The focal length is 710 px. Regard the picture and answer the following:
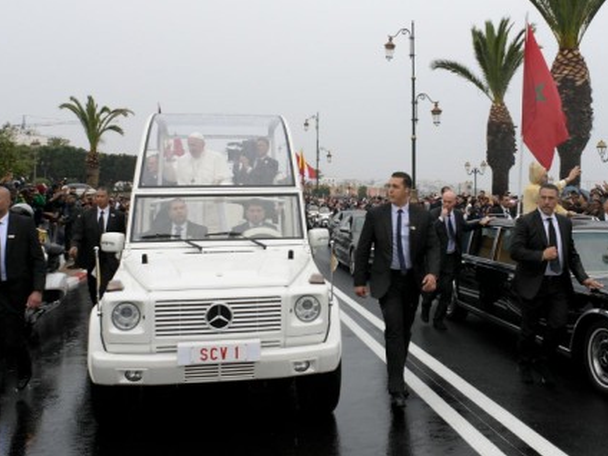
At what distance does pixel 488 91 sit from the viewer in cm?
2774

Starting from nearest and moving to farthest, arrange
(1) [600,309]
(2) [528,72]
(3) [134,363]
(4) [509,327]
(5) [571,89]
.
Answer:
(3) [134,363], (1) [600,309], (4) [509,327], (2) [528,72], (5) [571,89]

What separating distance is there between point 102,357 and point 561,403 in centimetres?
387

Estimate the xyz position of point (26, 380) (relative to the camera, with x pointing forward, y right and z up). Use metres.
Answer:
(6.88, -2.60, -1.42)

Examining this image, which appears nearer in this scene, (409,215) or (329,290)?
(329,290)

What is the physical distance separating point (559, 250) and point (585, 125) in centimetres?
1607

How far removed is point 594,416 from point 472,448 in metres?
1.37

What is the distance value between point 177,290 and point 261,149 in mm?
2367

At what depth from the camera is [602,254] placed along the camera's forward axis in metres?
7.33

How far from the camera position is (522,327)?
278 inches

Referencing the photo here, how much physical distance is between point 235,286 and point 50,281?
142 inches

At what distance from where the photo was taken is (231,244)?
6.39 metres

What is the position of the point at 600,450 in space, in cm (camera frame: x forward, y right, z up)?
(505, 209, -156)

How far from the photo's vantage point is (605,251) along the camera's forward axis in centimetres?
735

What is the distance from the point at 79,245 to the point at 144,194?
13.2 ft

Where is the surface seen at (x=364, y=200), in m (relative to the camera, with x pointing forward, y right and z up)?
(67.14, 5.85, 2.73)

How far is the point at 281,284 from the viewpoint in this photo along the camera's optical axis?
5442mm

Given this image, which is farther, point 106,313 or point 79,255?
point 79,255

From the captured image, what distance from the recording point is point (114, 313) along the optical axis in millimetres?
5281

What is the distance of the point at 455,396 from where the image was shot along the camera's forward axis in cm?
649

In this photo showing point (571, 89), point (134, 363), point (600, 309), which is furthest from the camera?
point (571, 89)

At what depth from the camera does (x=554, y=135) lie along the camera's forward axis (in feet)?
40.6

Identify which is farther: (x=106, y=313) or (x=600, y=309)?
(x=600, y=309)
